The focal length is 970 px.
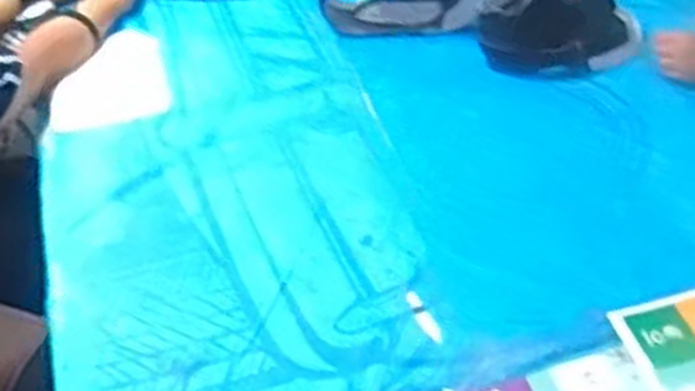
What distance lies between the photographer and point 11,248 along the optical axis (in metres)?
1.42

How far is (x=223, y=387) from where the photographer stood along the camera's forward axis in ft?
3.79

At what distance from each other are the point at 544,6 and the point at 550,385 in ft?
2.37

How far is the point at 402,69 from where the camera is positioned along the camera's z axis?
1650 mm

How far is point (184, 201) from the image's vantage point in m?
1.42

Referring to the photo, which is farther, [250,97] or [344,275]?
[250,97]

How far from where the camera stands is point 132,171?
1491 mm

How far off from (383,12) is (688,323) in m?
0.86

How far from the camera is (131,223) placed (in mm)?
1394

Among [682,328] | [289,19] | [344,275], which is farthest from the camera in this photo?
[289,19]

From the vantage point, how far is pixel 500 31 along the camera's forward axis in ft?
5.34

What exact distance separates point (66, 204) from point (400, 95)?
1.772 feet

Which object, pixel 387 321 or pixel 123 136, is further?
pixel 123 136

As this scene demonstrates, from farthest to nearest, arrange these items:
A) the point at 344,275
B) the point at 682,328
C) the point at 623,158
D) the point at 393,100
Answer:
the point at 393,100
the point at 623,158
the point at 344,275
the point at 682,328

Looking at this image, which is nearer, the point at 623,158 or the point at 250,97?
the point at 623,158

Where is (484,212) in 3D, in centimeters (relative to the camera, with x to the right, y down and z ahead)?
(19.4, 2.4, 135.8)

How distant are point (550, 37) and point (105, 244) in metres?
0.78

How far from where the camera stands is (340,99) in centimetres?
159.4

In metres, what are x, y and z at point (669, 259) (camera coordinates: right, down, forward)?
(0.425, 0.084, 1.246)

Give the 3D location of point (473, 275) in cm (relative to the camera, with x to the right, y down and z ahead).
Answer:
(16.6, 10.5, 126.7)

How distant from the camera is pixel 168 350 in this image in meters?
1.21

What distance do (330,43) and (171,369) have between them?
0.76 m

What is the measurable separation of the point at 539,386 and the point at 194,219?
1.796 ft
